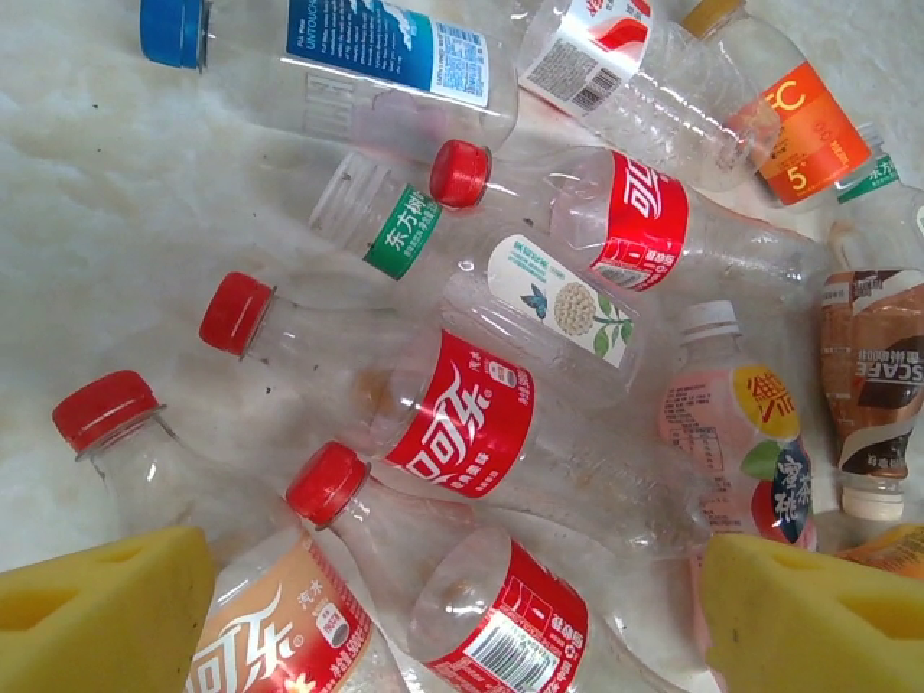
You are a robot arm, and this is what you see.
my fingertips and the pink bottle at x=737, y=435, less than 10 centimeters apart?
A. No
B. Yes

A

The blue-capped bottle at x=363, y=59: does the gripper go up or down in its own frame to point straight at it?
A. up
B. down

A

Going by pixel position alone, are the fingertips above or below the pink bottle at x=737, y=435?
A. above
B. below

B

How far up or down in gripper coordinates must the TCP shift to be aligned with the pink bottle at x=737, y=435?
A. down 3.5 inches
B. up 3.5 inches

A

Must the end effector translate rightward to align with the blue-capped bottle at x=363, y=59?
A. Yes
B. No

B

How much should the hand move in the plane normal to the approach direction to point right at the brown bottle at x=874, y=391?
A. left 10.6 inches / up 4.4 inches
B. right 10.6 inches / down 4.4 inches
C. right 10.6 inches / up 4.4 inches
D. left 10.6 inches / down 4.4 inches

B

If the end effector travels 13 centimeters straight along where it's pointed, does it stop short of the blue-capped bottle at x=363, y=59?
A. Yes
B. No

A

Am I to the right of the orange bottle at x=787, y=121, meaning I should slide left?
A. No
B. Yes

A

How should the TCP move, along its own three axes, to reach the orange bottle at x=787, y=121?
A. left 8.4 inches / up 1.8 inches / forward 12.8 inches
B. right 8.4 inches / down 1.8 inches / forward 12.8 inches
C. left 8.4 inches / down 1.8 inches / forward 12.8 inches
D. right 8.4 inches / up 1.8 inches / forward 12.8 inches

D

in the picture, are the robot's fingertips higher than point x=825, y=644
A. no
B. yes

B

